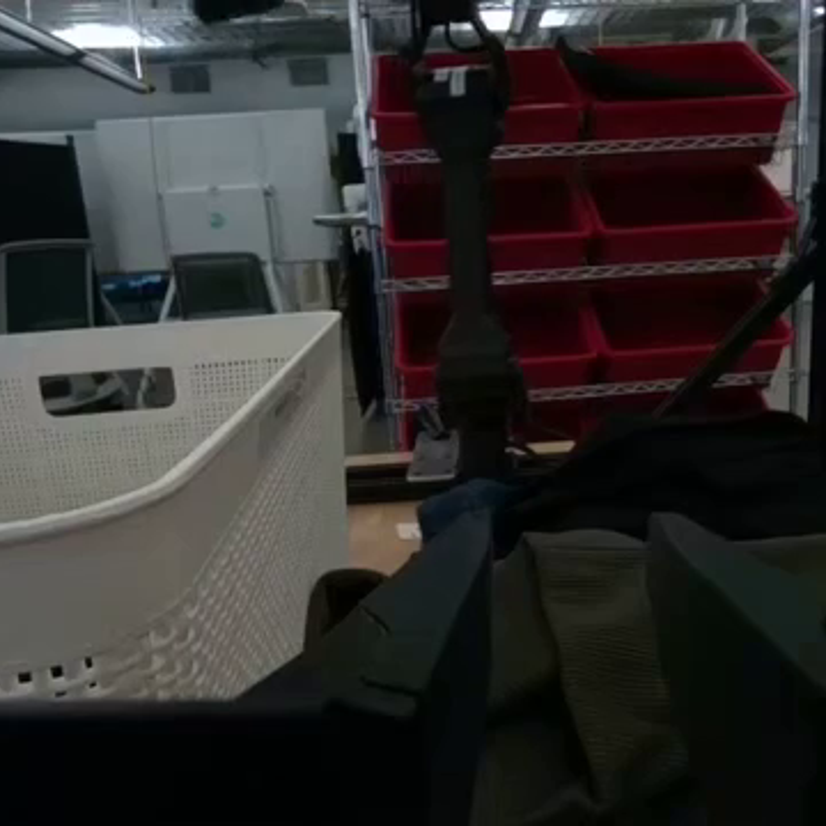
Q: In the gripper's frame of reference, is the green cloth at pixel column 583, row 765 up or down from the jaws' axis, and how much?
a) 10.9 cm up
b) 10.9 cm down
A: b
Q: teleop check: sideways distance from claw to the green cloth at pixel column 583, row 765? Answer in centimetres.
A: 1.1 cm right.
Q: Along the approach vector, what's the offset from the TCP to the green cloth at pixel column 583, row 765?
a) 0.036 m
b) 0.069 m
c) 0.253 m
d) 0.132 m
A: b
